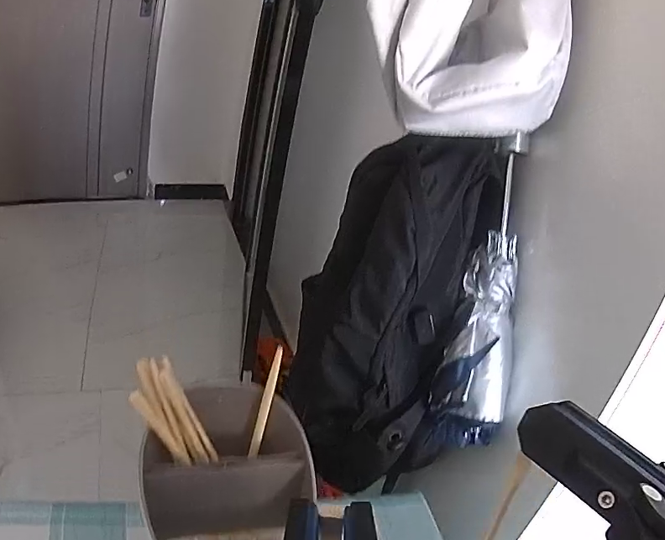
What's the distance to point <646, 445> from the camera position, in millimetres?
Around 480 mm
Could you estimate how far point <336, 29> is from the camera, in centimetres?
Around 102.4 cm
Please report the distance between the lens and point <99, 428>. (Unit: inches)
Around 40.5 in
